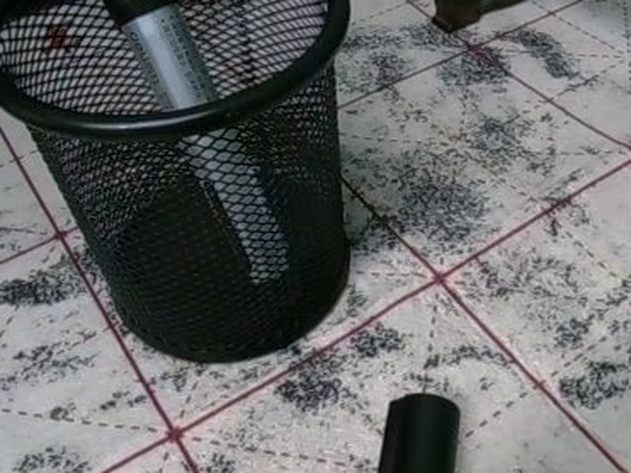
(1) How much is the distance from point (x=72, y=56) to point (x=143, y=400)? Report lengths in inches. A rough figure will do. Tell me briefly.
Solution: Around 4 in.
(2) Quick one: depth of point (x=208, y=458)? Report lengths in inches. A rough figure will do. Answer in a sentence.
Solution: The camera is 8 in from point (x=208, y=458).
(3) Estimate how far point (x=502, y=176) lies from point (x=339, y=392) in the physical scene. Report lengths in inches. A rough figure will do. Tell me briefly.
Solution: Around 4 in.
